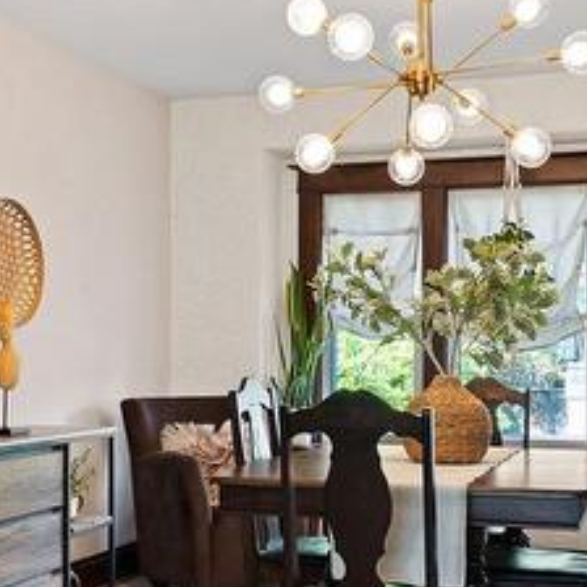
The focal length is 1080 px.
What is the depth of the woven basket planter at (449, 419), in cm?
328.3
